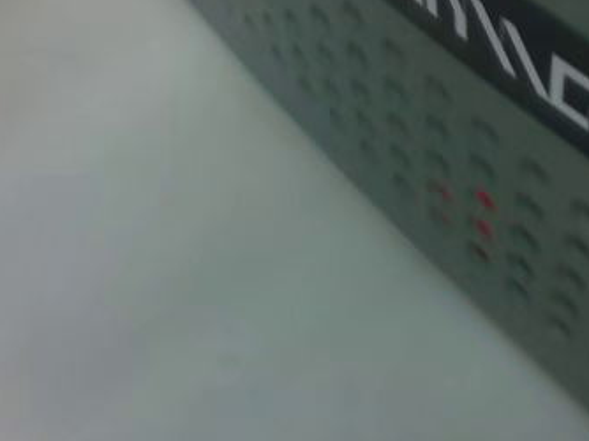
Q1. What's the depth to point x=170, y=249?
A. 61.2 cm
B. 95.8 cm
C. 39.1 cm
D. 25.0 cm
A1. D

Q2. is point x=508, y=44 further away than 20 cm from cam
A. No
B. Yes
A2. A

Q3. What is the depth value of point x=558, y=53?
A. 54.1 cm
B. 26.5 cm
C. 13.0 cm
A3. C

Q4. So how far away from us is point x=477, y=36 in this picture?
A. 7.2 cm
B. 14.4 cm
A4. B

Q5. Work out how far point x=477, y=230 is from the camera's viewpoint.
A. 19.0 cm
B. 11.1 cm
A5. A

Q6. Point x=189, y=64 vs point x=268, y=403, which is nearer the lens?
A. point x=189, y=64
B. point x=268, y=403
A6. B

